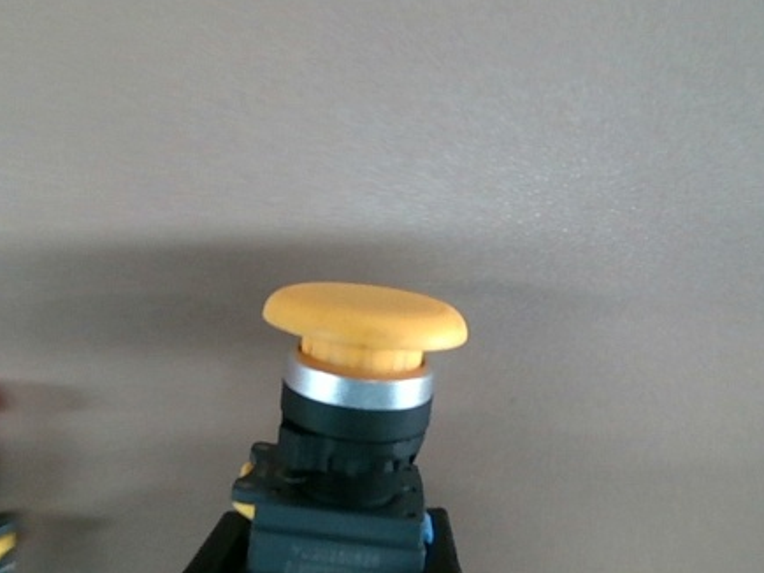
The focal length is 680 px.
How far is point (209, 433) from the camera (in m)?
0.191
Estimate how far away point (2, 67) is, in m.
0.179
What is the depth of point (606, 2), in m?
0.182
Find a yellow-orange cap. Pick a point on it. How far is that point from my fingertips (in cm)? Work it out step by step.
Where the fingertips would meet: at (331, 544), depth ≈ 16.4 cm
Yellow-orange cap: at (359, 329), depth ≈ 12.7 cm
Forward = object depth - fingertip depth = 12.7 - 16.4 = -3.7 cm
Right of the fingertips ≈ 0.8 cm
Down from the fingertips ≈ -5.4 cm
Straight-line distance = sqrt(forward^2 + right^2 + down^2) = sqrt((-3.7)^2 + 0.8^2 + (-5.4)^2) = 6.6 cm
